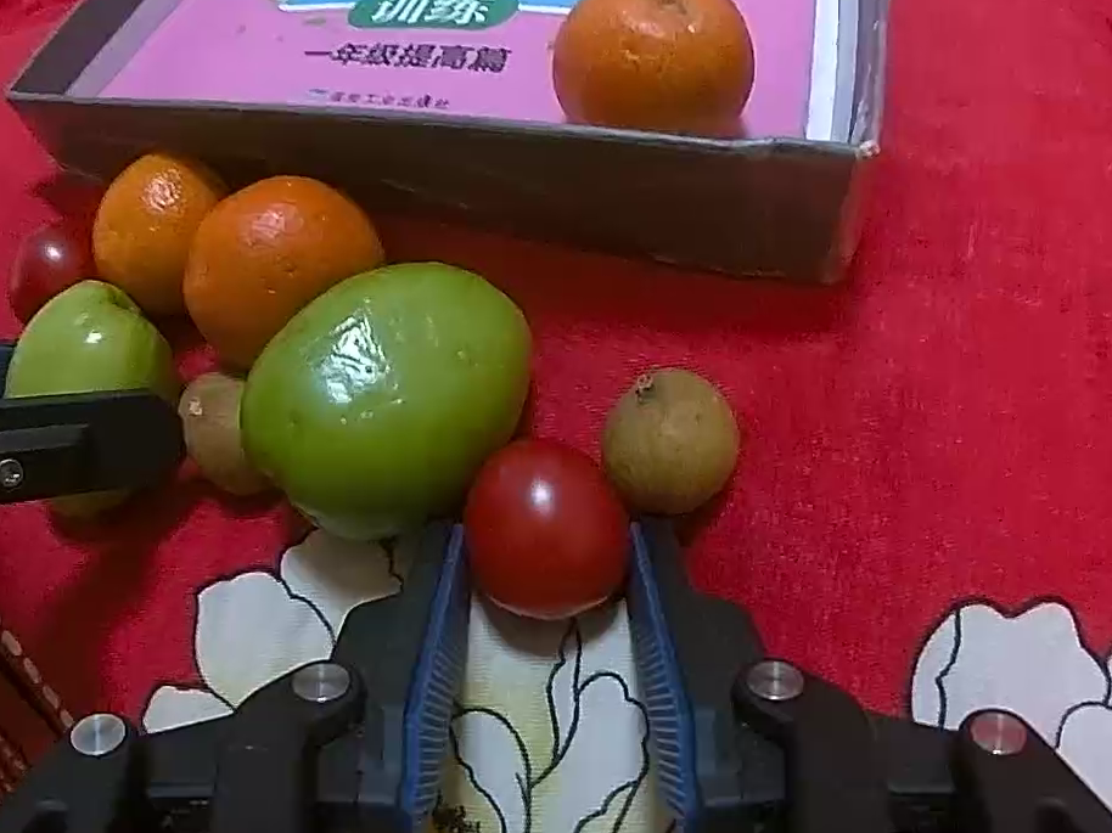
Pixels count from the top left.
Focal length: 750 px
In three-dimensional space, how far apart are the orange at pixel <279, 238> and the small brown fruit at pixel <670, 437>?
79 mm.
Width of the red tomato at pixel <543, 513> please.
25 mm.
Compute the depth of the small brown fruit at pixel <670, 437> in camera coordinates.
115 mm.
